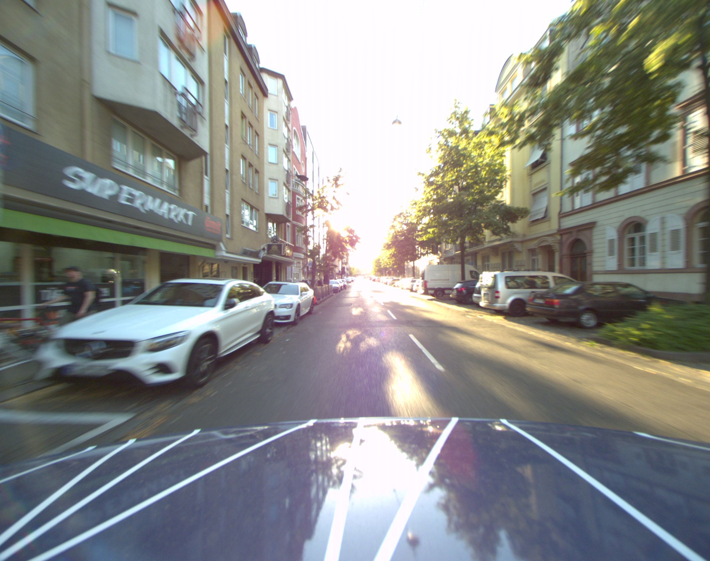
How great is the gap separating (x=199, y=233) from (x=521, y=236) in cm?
2093

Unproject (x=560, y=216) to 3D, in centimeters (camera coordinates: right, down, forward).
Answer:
(1252, -391, 1638)

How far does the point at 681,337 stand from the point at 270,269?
23.1 m

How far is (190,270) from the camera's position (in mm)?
12573

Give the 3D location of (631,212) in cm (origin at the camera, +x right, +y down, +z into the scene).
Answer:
(1256, -307, 1213)

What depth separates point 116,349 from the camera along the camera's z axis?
135 inches

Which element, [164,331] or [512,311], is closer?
[164,331]

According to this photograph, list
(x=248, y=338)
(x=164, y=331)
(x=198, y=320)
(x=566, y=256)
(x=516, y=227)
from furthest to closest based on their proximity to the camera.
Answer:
1. (x=516, y=227)
2. (x=566, y=256)
3. (x=248, y=338)
4. (x=198, y=320)
5. (x=164, y=331)

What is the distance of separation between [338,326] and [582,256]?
14603mm

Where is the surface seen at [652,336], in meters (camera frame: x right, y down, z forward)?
(6.19, 1.17, 5.53)

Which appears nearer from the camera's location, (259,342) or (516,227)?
(259,342)

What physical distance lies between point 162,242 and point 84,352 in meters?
5.98

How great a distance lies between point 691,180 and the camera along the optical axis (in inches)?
385

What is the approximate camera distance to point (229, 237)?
630 inches

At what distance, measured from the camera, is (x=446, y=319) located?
11313 millimetres

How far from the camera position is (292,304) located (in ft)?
31.3

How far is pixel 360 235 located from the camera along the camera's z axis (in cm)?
2686

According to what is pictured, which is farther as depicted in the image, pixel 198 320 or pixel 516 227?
pixel 516 227

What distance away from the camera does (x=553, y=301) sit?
8149mm

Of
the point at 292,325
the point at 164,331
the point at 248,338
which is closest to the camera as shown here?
the point at 164,331

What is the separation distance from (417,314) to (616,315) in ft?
22.5

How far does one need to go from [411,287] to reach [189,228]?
2616 centimetres

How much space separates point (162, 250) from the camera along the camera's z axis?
9.10 m
